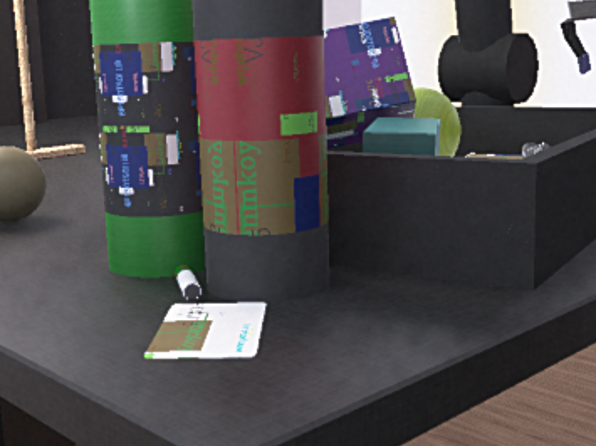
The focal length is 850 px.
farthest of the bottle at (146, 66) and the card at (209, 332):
The bottle.
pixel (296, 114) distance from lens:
0.476 meters.
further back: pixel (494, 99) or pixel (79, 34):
Pixel (79, 34).
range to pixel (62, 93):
1.927 meters.
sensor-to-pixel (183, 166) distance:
0.546 meters.
